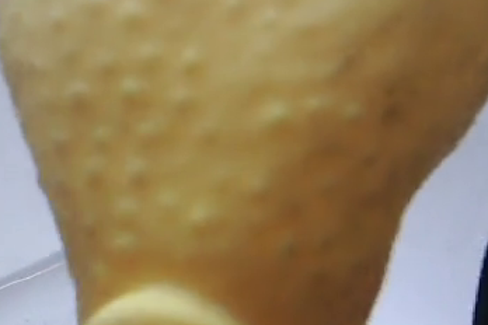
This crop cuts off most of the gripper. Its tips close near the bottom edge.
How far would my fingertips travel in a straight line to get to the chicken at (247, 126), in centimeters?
5.3
